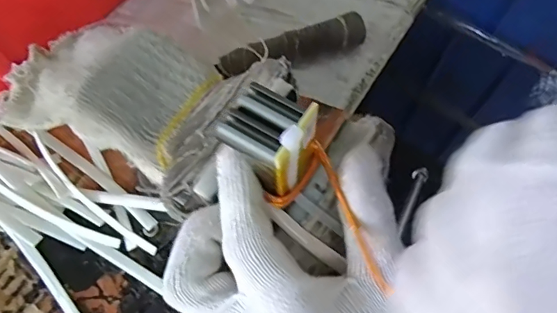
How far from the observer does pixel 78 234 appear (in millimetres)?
365

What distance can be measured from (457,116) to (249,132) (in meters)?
0.896

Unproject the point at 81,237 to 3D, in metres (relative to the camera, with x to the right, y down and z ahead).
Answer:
(-0.147, 0.060, 0.366)

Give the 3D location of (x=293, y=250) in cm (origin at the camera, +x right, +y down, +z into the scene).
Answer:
(0.8, 4.8, 23.9)

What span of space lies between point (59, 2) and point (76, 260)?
205 millimetres

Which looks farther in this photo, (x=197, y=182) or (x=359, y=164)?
(x=197, y=182)

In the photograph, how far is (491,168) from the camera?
0.123m

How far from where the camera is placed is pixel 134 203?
1.193ft

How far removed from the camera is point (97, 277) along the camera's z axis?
0.361 meters

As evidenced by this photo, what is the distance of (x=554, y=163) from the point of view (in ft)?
0.371

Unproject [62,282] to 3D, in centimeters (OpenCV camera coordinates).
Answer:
(-15.8, 9.3, 35.9)

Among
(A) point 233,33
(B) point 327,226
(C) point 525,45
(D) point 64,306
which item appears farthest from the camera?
(C) point 525,45

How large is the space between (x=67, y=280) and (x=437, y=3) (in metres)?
0.684

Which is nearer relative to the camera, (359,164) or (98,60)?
(359,164)

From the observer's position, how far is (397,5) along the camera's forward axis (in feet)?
1.489

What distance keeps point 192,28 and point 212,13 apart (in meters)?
0.025

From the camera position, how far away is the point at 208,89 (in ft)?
0.950

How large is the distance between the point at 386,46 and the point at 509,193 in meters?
0.341

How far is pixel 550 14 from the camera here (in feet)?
2.197

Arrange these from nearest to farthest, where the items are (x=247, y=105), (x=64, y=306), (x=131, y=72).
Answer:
(x=247, y=105), (x=131, y=72), (x=64, y=306)

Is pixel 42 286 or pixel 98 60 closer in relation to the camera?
pixel 98 60

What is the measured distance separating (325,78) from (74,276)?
258 mm

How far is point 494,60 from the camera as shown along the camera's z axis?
31.24 inches
